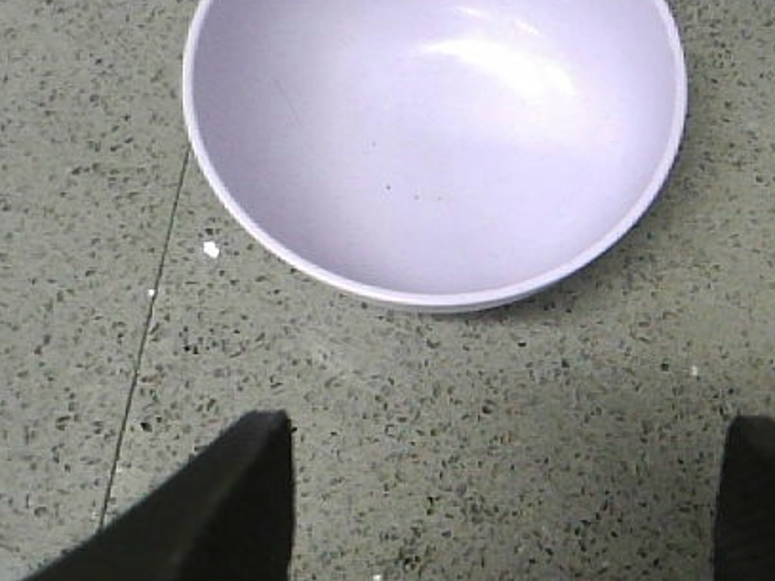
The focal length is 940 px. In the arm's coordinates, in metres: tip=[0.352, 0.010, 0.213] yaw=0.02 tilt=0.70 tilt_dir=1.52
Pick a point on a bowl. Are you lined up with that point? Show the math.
Bowl: pixel (435, 79)
Where the gripper would land if lowered straight down: (469, 529)
Error right in the picture ≈ -0.015 m
Error up in the picture ≈ 0.137 m
Picture right, in the arm's axes = (cos(yaw), sin(yaw)) = (cos(0.02), sin(0.02)) = (1.000, 0.020)
Picture up, in the arm's axes = (-sin(yaw), cos(yaw)) = (-0.020, 1.000)
Move = error right * picture right + error up * picture up = -0.015 * (1.000, 0.020) + 0.137 * (-0.020, 1.000) = (-0.018, 0.137) m
Target = tip + move = (0.352, 0.010) + (-0.018, 0.137) = (0.334, 0.147) m
Distance to move = sqrt((-0.018)^2 + 0.137^2) = 0.138 m
Lined up (within 0.02 m)? 0.138 >= 0.02, so no
